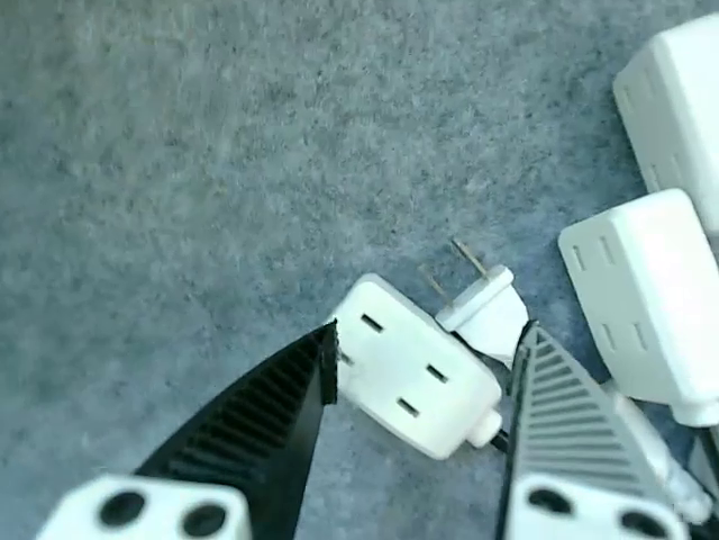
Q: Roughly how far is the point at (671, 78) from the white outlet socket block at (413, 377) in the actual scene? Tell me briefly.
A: Estimated: 9.6 cm.
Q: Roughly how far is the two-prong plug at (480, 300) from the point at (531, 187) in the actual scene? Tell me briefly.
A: Estimated: 3.8 cm.
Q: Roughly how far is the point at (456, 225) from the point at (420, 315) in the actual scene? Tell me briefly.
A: Estimated: 3.0 cm.
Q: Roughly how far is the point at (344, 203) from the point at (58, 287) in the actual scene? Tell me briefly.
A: Estimated: 9.2 cm.
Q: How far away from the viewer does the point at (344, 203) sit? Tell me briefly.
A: 15.1 cm, roughly.
